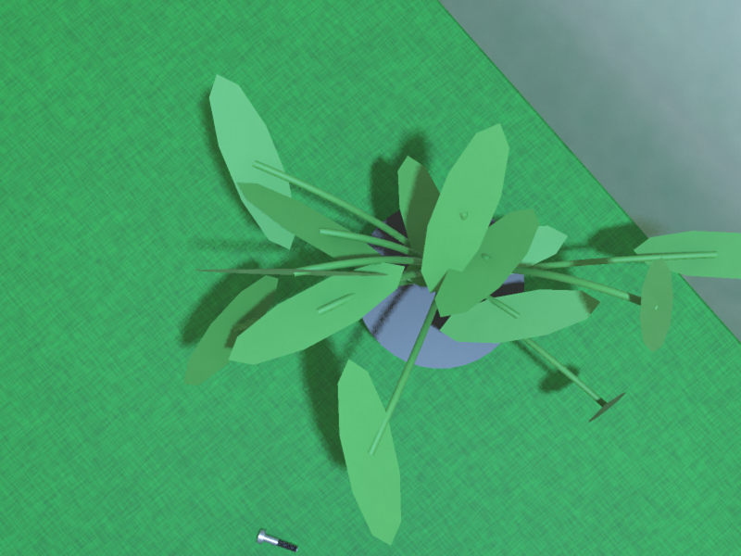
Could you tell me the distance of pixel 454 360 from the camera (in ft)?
3.159

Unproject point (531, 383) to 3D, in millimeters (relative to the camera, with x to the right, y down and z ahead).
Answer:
(124, 81, 1068)

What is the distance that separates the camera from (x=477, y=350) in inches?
37.93

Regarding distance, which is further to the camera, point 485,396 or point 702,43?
point 485,396

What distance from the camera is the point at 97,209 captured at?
1079mm

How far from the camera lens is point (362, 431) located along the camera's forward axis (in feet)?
2.275

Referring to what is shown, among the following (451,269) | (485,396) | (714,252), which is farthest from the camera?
(485,396)

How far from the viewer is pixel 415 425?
1.065 metres

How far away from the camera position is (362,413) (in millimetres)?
692

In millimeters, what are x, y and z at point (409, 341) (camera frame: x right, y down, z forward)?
(27, 44, 964)

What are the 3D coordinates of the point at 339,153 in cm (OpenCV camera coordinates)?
(-2.4, -9.8, 108.4)

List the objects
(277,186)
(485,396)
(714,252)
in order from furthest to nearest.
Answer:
(485,396) → (714,252) → (277,186)

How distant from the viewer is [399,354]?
96.3 centimetres

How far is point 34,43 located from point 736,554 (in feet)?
2.216

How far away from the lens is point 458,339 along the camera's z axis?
0.871 meters

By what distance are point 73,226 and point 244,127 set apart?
14.68 inches

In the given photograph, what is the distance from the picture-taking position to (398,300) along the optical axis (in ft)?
3.171

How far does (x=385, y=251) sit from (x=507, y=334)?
5.60 inches

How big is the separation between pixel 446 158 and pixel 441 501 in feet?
0.873

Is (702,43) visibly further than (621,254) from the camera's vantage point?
No

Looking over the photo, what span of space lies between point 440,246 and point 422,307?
0.266 metres

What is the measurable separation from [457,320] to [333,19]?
0.331 m
